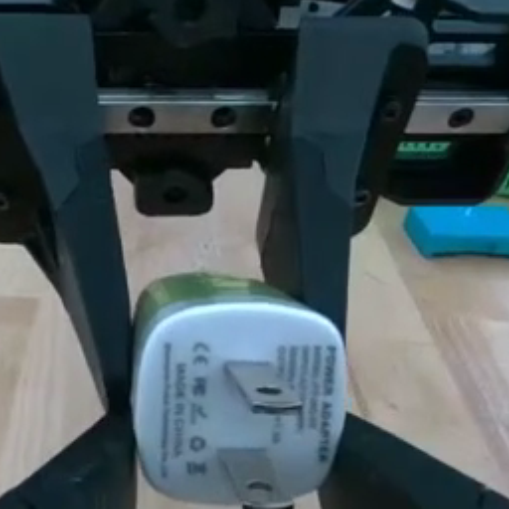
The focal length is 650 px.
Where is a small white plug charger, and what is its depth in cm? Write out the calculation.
Location: (231, 400)
Edges: (133, 386), (345, 399)
Span in pixels = √((345 - 133)² + (399 - 386)²) = 212 px
True span ≈ 3.0 cm
Distance from the camera = focal length × true span / span in pixels = 650 × 3.0 / 212 = 9.2 cm
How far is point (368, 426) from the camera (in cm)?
9.5
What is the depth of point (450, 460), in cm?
24.1
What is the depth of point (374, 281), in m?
0.333
